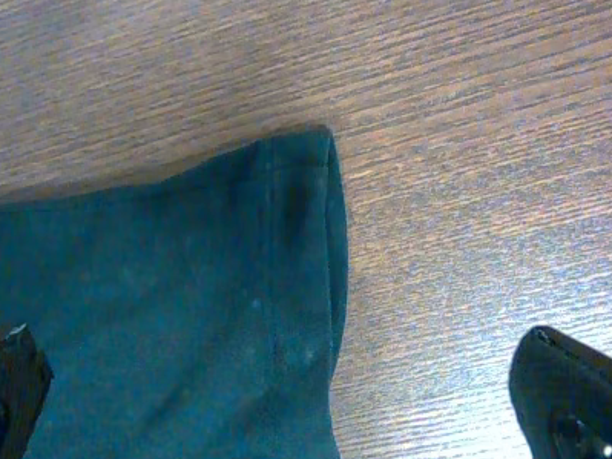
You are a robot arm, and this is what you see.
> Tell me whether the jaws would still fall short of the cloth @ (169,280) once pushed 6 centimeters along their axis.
yep
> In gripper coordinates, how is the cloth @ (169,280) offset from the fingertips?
left: 4.1 centimeters; down: 3.1 centimeters; forward: 9.2 centimeters
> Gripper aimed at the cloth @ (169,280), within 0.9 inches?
nope
